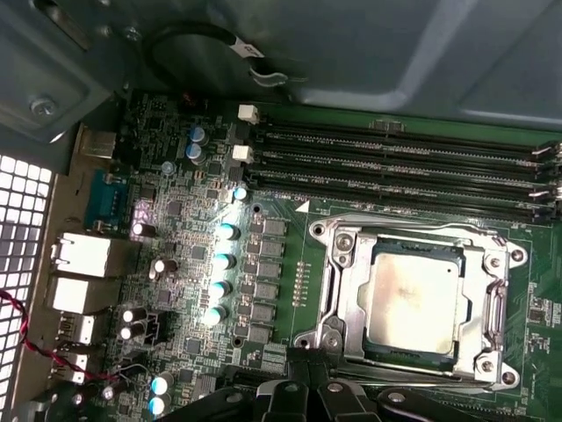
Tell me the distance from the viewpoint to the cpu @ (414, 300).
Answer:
The cpu @ (414, 300) sits about 0.16 m away.
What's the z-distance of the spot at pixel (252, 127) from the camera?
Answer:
Depth: 0.17 m.
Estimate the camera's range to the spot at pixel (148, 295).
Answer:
Maybe 0.18 m.
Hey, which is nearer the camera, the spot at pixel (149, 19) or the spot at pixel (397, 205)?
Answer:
It looks like the spot at pixel (149, 19) is nearer.
